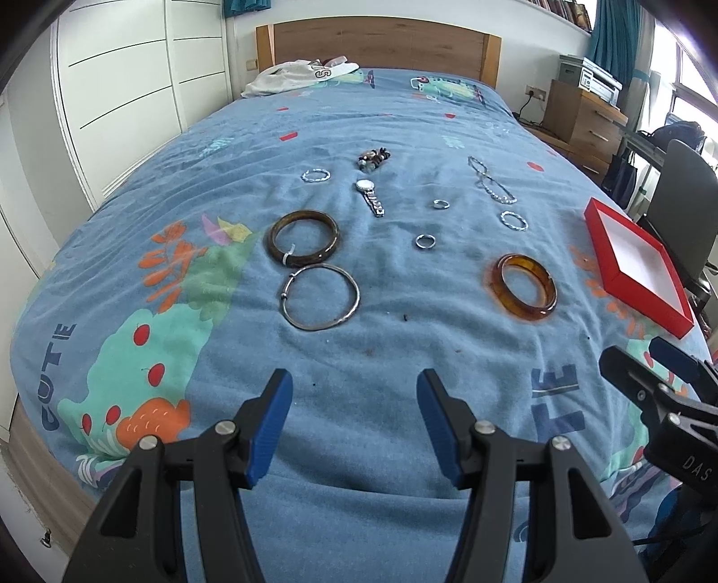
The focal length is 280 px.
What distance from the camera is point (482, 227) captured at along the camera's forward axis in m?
0.288

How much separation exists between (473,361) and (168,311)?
273 millimetres

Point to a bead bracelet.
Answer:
(374, 158)

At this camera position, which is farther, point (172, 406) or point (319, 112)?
point (319, 112)

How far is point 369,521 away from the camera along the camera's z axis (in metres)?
0.127

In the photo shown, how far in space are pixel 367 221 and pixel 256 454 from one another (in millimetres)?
266

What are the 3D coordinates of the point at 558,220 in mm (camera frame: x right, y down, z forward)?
(305, -122, 319)

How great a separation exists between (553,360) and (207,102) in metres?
1.971

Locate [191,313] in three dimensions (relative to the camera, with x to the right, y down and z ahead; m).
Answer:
(-0.151, 0.011, 0.221)

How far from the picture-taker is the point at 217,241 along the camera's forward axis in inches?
10.87

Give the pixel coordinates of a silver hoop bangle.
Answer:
[321,297]

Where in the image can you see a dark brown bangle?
(304, 237)

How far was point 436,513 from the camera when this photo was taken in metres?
0.129

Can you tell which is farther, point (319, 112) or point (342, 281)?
point (319, 112)

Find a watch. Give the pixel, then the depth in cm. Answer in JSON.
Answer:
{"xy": [371, 195], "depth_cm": 32.7}

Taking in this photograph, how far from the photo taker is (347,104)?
28.79 inches

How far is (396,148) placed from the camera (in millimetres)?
427

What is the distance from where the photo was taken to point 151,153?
34.82 inches

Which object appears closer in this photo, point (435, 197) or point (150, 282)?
point (150, 282)

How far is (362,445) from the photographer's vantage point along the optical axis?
15.6 centimetres

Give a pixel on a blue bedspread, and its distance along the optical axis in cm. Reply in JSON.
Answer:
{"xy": [359, 359], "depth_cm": 19.8}

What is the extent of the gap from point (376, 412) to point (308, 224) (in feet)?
0.677

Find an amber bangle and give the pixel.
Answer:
(523, 287)
